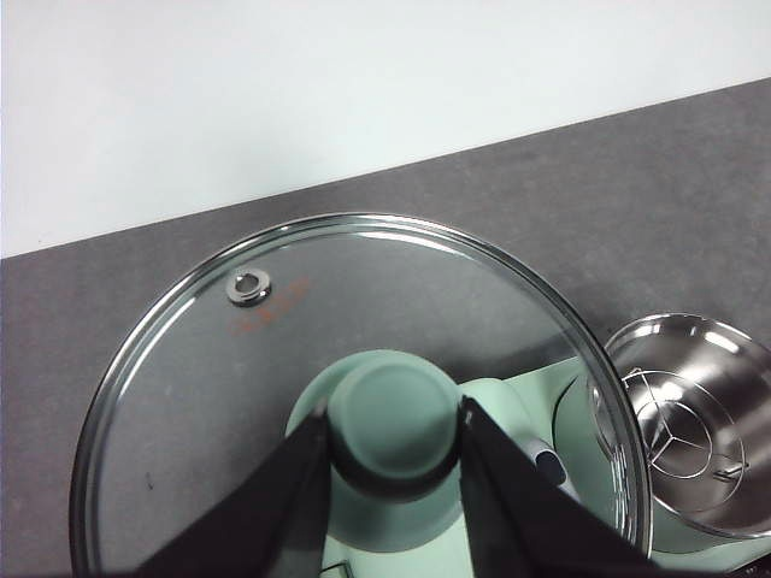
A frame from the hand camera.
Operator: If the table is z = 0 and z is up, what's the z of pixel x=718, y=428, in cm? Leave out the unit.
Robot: 7.5
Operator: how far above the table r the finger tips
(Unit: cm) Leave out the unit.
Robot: 37.2
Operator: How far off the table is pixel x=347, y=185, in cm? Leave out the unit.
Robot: 0.0
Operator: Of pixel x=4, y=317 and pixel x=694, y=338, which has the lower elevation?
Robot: pixel x=4, y=317
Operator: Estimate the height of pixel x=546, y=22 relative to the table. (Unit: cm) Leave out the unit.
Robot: 15.5
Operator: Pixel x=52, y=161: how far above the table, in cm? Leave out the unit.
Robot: 11.2
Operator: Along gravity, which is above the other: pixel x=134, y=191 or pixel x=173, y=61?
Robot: pixel x=173, y=61
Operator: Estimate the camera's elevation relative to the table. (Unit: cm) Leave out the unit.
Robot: 49.2
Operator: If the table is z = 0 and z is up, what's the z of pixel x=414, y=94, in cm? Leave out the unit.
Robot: 10.0
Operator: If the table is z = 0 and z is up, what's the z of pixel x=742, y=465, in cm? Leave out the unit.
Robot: 8.1
